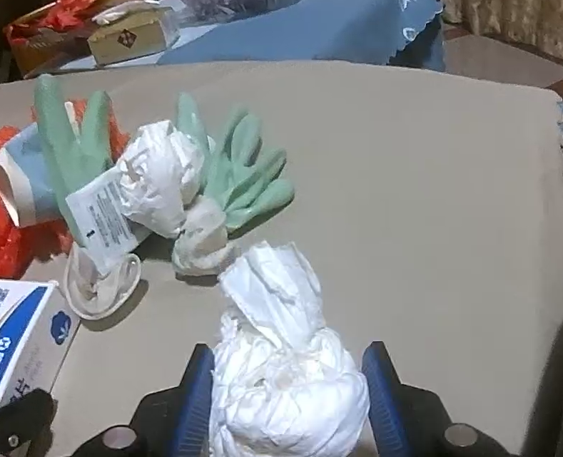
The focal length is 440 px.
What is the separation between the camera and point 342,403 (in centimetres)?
10.2

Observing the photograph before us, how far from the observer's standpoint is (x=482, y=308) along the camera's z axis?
0.20m

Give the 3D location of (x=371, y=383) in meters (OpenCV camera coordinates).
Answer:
(0.023, 0.039, 0.106)

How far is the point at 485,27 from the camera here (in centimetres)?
193.0

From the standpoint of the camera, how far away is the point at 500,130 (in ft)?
1.03

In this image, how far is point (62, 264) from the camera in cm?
26.7

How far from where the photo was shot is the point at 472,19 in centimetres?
195.8

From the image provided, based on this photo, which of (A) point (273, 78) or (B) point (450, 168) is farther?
(A) point (273, 78)

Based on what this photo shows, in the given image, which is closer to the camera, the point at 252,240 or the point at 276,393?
the point at 276,393

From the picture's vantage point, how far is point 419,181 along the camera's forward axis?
0.28 meters

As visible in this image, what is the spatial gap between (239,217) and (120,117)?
0.830 ft

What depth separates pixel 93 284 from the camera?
0.21 metres

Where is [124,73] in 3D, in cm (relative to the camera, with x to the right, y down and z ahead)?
(-21.4, -21.3, 54.6)

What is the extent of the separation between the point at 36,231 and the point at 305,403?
0.832 feet

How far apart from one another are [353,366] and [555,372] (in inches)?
4.65

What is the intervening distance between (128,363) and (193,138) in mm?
150

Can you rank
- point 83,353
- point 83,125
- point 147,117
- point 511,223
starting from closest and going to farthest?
point 83,353 < point 511,223 < point 83,125 < point 147,117

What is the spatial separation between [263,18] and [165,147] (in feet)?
1.71

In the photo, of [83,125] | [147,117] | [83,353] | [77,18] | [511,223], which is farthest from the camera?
[77,18]

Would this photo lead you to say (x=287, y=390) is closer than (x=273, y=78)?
Yes

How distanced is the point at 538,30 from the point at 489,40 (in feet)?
0.89

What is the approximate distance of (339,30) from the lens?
0.56 meters

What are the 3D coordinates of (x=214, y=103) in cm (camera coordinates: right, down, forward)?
(-6.5, -12.0, 40.8)
